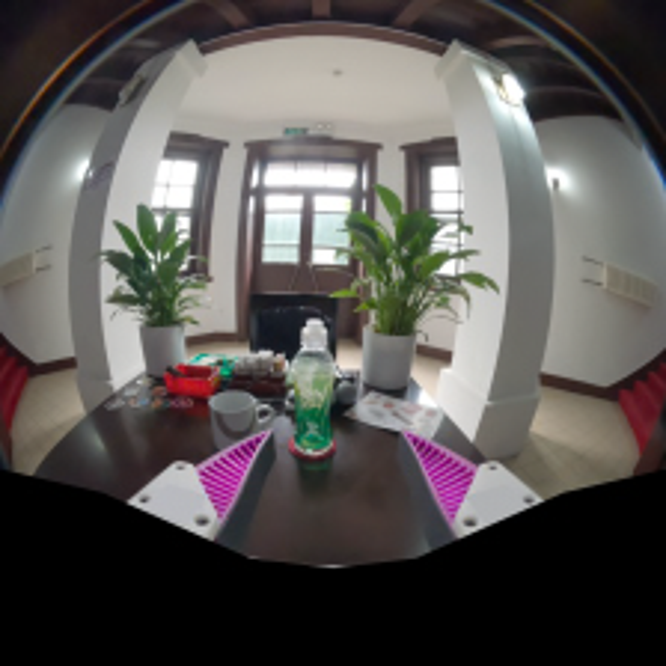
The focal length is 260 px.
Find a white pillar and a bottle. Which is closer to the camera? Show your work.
White pillar: pixel (489, 390), depth: about 113.9 cm
Bottle: pixel (313, 370), depth: about 38.2 cm
Depths: 38.2 < 113.9
Answer: bottle
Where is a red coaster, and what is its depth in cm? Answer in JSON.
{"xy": [328, 453], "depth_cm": 42.1}
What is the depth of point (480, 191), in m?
1.106
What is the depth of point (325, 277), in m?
3.604
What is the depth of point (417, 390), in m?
0.709
